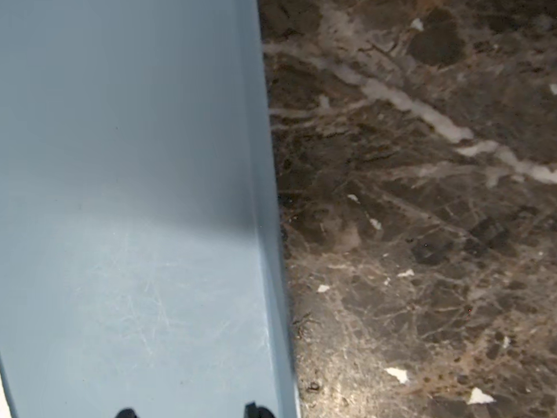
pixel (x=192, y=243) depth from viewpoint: 0.15 m
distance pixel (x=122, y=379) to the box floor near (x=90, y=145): 0.10 m
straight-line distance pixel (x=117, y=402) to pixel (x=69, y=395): 0.02 m
